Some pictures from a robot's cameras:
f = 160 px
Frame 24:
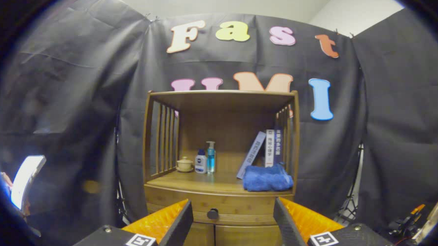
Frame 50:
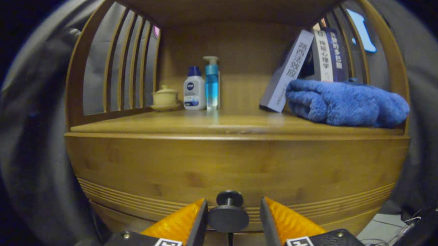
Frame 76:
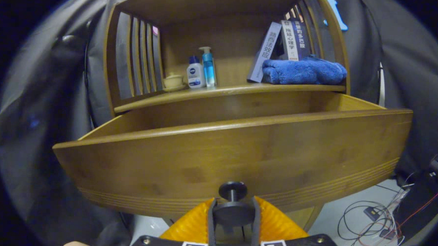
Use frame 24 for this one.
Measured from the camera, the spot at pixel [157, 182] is 0.554 meters away.
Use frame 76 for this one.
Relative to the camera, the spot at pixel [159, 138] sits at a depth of 0.137 meters.
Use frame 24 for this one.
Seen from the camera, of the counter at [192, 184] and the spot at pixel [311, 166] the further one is the spot at pixel [311, 166].
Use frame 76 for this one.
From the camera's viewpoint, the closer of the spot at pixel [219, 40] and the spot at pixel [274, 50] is the spot at pixel [274, 50].
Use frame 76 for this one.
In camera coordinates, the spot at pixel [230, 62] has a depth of 0.615 meters.
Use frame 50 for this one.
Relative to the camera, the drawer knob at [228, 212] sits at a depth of 0.111 meters.
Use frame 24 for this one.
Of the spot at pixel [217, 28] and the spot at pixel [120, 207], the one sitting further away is the spot at pixel [217, 28].
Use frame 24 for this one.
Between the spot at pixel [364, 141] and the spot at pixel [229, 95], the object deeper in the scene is the spot at pixel [364, 141].
